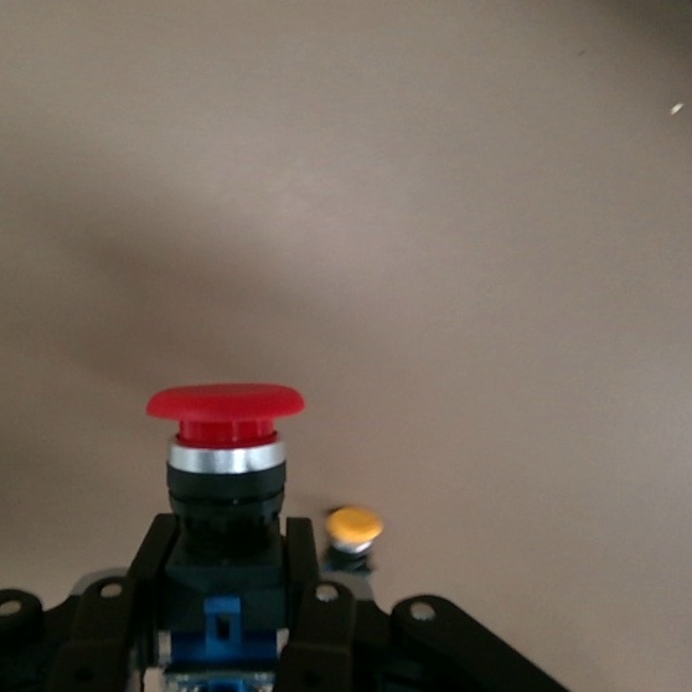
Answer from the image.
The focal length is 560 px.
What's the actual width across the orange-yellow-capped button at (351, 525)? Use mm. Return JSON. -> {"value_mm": 31}
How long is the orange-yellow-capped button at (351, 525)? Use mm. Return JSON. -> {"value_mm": 44}
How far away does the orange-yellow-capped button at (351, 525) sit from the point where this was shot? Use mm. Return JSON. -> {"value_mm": 431}
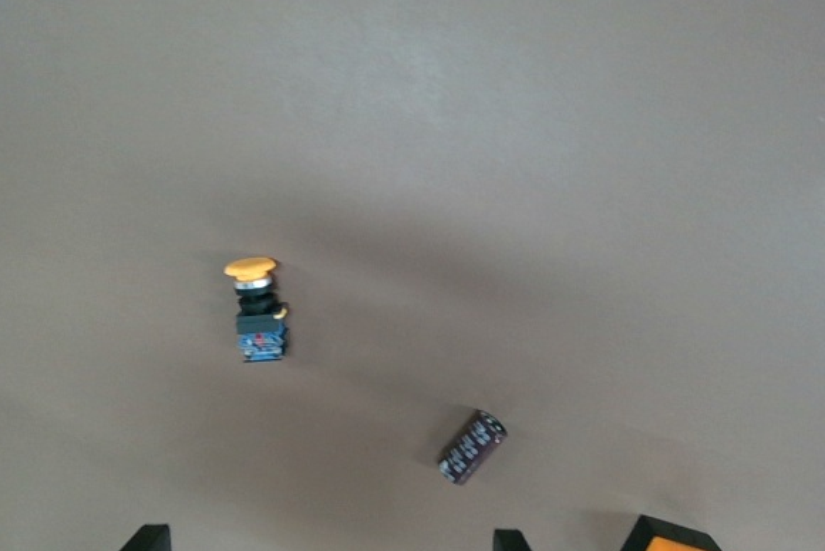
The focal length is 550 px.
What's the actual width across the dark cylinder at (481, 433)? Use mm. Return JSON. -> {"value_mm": 30}
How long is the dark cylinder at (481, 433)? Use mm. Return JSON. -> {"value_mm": 66}
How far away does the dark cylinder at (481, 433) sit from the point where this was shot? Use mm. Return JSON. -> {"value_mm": 463}
